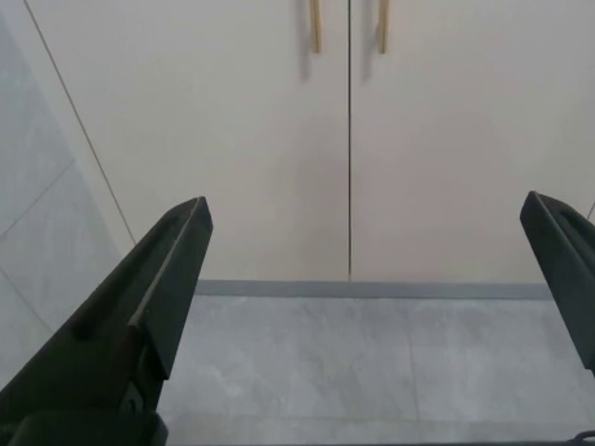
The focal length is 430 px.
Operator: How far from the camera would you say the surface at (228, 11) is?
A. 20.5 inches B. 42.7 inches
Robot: A
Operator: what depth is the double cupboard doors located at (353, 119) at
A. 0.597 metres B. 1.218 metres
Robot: A
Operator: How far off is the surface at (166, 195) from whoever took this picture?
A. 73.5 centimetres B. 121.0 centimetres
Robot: A
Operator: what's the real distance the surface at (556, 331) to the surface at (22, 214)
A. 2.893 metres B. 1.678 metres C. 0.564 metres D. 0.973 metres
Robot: D
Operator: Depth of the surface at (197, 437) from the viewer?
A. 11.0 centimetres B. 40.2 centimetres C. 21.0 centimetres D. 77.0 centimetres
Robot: D
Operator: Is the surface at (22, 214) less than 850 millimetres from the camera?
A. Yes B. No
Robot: A
